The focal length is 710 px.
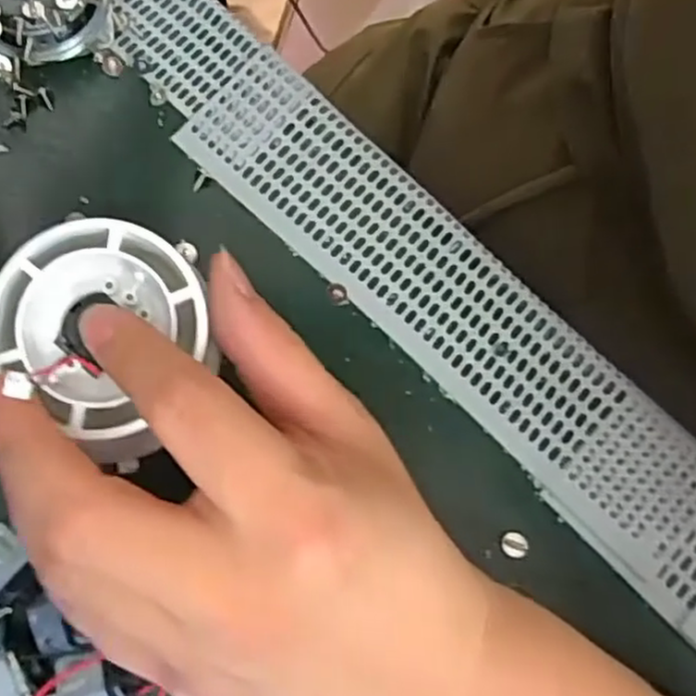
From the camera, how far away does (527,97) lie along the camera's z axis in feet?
1.056

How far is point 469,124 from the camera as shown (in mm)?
332

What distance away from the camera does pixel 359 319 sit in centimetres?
27.0

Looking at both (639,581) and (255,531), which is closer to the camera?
(255,531)

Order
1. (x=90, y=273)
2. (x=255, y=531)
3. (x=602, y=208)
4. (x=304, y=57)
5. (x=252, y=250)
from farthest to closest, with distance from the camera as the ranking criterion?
(x=304, y=57)
(x=602, y=208)
(x=252, y=250)
(x=90, y=273)
(x=255, y=531)

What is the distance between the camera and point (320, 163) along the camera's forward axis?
270 mm

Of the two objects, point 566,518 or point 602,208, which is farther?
point 602,208

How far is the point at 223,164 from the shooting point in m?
0.263

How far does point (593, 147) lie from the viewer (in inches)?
12.07

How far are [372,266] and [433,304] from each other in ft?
0.086

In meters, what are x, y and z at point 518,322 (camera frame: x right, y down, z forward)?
(0.060, -0.012, 0.281)

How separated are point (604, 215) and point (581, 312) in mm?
41

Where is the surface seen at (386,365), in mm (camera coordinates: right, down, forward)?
(12, 5, 271)

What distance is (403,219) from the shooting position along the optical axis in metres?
0.275

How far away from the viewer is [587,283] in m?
0.318

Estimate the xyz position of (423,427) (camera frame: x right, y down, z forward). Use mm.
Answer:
(25, 26, 272)

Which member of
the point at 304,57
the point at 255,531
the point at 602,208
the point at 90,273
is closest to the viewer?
the point at 255,531

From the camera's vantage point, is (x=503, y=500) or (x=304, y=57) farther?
(x=304, y=57)

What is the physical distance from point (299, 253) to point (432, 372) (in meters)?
0.064

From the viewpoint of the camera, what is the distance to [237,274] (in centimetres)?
18.2

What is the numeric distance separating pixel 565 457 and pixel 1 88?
24.9cm

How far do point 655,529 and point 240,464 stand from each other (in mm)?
187

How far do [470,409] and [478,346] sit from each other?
0.023 m
